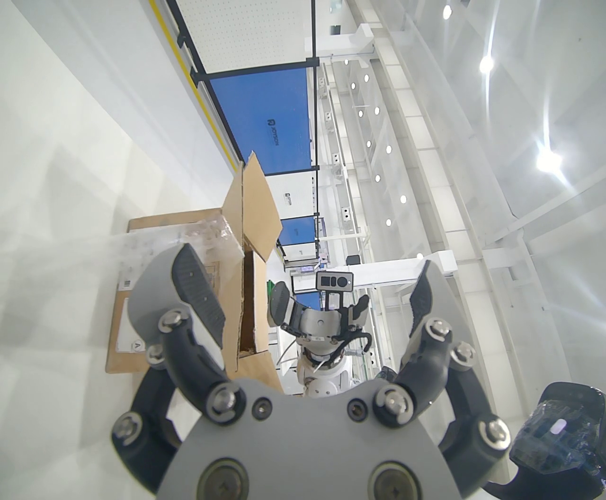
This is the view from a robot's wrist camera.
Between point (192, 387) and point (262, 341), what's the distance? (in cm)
48
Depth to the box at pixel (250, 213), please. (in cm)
45
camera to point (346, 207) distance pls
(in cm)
696
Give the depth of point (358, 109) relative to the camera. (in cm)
721
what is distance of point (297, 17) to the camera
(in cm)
171
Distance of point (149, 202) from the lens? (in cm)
41
